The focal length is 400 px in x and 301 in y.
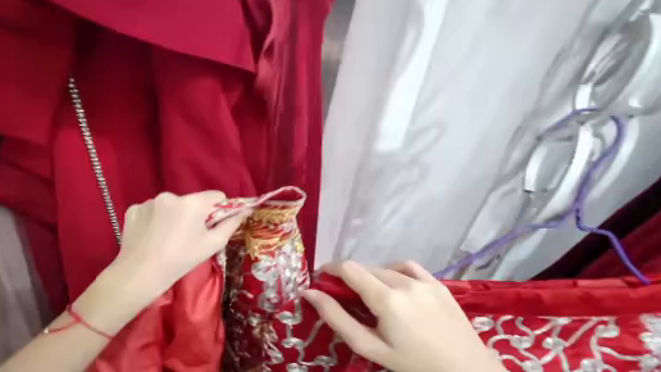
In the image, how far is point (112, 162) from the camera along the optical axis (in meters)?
0.412

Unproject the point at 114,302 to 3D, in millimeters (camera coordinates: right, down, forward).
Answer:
(-148, 105, 246)

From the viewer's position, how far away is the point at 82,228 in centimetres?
41.9

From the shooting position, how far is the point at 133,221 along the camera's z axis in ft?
0.929

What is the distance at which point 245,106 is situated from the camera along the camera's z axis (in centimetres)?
43.2

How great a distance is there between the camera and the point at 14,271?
1.417 feet

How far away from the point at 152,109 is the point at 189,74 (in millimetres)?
62

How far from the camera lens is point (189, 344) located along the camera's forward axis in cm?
32.8

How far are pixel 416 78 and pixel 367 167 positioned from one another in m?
0.187

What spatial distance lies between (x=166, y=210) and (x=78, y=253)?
0.251 m

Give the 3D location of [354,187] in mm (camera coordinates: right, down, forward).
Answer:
(37, 5, 729)

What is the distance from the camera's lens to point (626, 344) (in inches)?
14.79

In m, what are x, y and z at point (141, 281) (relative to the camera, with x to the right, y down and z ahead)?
(-0.132, 0.087, 0.256)

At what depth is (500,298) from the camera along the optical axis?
31.8 centimetres

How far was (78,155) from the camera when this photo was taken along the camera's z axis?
1.233 feet
